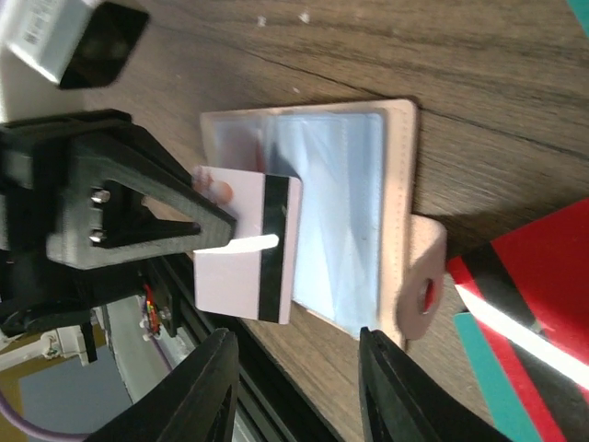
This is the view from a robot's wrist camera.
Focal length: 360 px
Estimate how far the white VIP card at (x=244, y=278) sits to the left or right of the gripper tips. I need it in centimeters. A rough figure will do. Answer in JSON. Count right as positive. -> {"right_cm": -3}
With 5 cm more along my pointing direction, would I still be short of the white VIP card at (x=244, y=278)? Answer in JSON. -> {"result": true}
